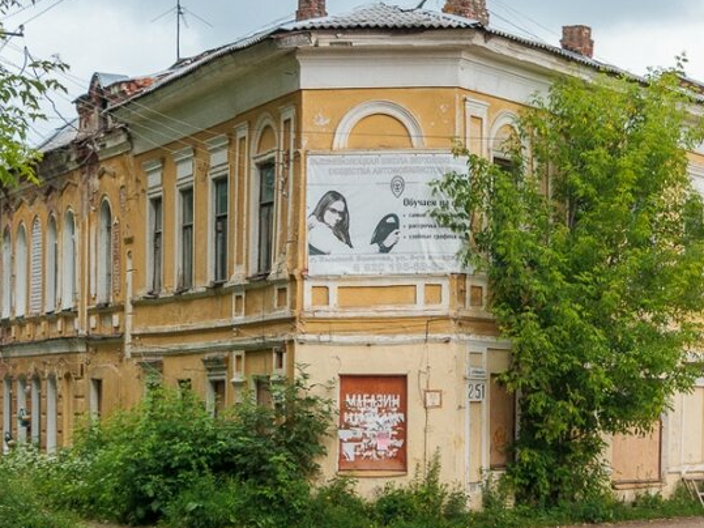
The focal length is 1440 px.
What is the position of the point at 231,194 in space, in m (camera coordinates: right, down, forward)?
(-2.11, -1.23, 26.13)

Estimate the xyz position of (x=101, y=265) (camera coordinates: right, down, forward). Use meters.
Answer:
(-5.41, 0.06, 32.19)

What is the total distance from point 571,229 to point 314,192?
4.16m

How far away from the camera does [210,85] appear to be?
2646 centimetres

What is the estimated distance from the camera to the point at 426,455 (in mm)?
22508

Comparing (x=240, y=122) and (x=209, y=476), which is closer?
(x=209, y=476)

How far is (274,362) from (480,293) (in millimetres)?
3571

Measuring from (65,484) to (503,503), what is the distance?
7.53 metres

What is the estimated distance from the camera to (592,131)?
23.0 metres

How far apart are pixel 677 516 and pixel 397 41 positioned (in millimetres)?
9452

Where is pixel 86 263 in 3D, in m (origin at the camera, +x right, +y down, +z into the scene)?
(-5.83, 0.00, 32.81)

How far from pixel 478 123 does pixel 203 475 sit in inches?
278

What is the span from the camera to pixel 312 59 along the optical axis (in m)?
23.3

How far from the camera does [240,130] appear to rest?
84.8 ft

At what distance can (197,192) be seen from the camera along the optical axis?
2785 centimetres

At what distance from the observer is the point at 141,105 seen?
29253mm

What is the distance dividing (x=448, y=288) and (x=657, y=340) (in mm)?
3407

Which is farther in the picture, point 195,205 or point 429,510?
point 195,205

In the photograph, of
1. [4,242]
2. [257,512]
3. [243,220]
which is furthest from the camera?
[4,242]

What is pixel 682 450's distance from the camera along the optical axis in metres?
27.0

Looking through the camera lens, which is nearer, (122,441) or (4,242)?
(122,441)

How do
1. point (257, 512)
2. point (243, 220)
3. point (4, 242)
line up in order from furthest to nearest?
point (4, 242)
point (243, 220)
point (257, 512)

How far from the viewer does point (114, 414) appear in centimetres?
2679
